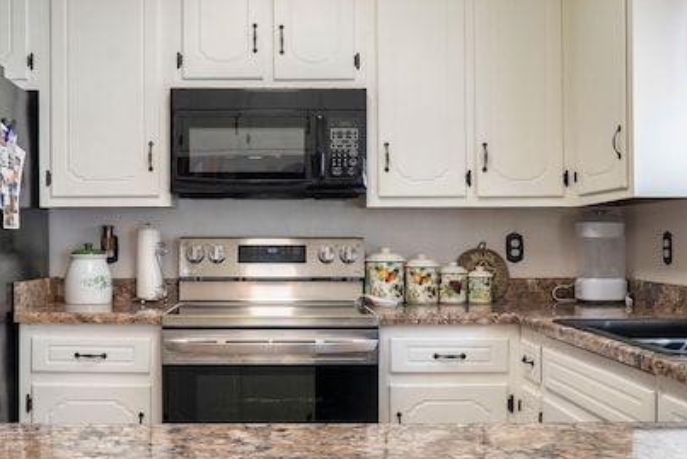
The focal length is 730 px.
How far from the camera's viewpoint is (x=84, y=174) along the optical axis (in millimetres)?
2787

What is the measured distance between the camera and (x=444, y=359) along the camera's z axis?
2.65 m

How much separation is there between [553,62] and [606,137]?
50 cm

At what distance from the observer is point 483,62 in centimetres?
296

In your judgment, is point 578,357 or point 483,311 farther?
point 483,311

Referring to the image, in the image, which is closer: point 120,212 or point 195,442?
point 195,442

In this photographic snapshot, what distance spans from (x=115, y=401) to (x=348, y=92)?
1448mm

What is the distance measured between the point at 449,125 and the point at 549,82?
43 cm

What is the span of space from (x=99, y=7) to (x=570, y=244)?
2.20 m

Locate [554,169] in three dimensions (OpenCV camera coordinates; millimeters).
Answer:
(819, -232, 2968)

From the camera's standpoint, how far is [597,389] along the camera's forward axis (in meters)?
2.05

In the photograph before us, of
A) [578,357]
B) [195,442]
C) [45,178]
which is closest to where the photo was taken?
[195,442]

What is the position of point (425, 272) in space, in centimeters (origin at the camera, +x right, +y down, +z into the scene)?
(33, 18, 306)

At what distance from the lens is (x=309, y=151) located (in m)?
2.84

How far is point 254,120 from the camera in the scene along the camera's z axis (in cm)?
282

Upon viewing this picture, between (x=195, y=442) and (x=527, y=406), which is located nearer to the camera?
(x=195, y=442)

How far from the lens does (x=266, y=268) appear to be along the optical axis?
3.08 meters

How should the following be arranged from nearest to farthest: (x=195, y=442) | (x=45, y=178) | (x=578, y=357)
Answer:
(x=195, y=442) < (x=578, y=357) < (x=45, y=178)

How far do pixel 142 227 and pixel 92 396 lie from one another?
2.61 ft

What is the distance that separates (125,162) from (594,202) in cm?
177

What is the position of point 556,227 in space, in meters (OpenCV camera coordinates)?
(0.92, -0.01, 3.30)

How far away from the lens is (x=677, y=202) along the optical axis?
277cm

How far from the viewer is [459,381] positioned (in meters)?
2.66
